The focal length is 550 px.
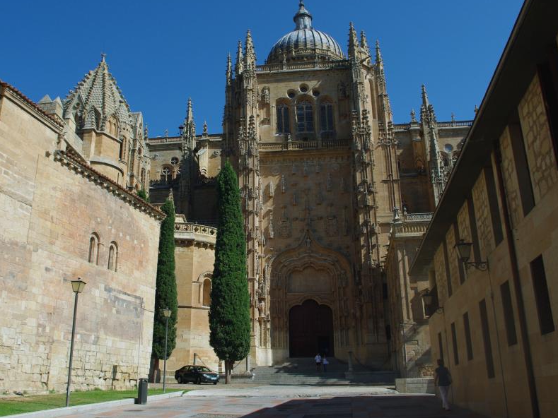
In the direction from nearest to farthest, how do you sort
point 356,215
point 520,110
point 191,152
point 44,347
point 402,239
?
1. point 520,110
2. point 44,347
3. point 402,239
4. point 356,215
5. point 191,152

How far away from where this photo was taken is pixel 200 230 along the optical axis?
37268mm

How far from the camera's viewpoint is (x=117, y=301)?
2115cm

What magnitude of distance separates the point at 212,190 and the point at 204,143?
20.0ft

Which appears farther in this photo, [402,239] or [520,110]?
[402,239]

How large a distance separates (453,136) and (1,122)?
44441mm

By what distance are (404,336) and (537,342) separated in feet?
69.9

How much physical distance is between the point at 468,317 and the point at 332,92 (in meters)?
35.0

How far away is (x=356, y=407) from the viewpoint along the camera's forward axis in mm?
15120

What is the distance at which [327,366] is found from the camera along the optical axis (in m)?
35.3

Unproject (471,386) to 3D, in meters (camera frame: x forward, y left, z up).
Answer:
(13.43, -4.57, -4.23)

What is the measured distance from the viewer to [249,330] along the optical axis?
3207 centimetres

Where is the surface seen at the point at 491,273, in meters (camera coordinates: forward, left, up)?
(10.84, -4.08, -1.24)

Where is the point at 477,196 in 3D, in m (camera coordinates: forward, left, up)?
(11.98, -4.24, 0.27)

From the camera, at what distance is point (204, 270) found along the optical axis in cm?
3664

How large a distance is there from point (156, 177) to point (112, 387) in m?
35.5

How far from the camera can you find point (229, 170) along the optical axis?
3609 centimetres

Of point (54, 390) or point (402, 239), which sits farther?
point (402, 239)

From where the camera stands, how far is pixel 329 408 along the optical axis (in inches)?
587

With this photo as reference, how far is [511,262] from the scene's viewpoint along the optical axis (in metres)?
9.38

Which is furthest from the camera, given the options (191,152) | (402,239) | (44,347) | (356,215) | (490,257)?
(191,152)

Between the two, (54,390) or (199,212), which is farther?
(199,212)

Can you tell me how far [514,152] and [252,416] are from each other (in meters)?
7.83
